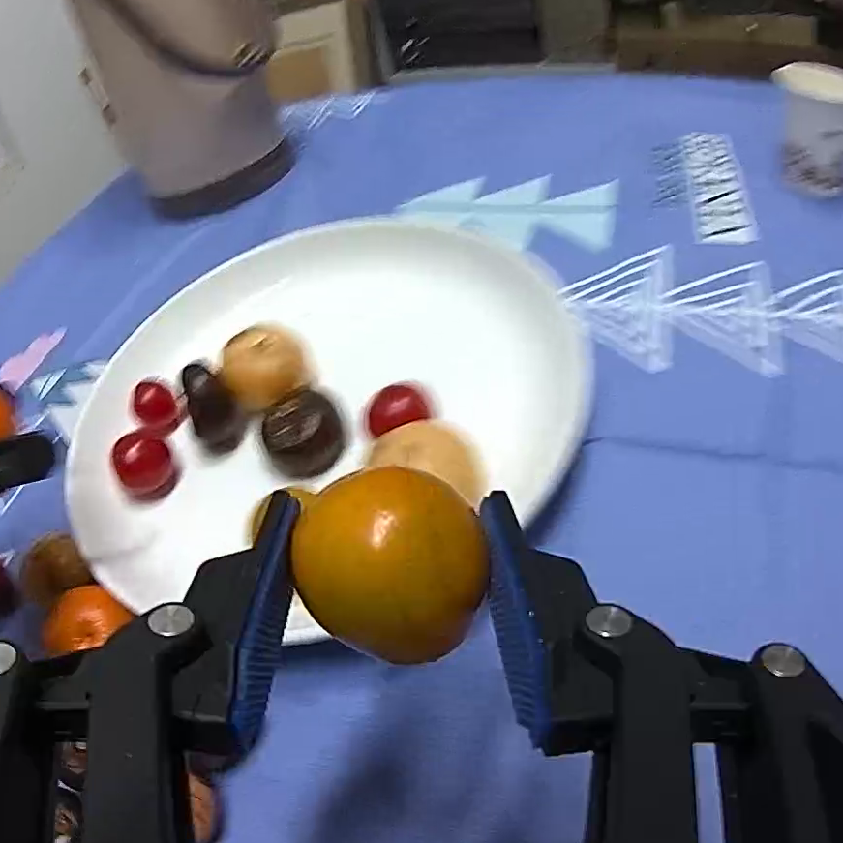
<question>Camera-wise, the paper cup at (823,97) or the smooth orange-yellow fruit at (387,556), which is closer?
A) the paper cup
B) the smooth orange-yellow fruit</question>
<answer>B</answer>
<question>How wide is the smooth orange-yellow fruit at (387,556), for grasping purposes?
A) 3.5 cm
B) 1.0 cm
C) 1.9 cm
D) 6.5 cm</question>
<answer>A</answer>
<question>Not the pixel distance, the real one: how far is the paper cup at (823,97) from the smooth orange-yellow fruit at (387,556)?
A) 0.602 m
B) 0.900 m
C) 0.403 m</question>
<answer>C</answer>
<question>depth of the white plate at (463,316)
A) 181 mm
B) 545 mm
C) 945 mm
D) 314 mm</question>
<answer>D</answer>
